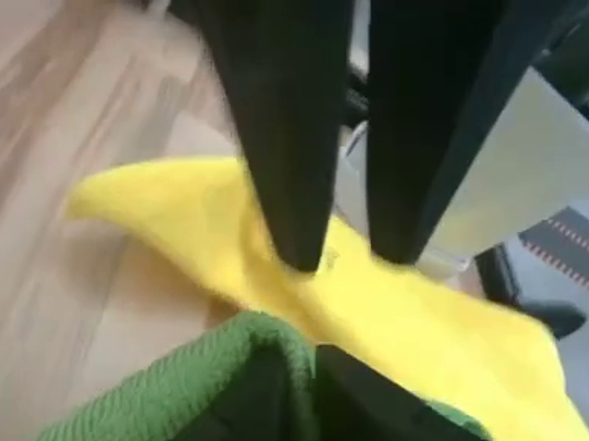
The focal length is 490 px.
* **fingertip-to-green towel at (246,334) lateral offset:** Left: 1 cm.
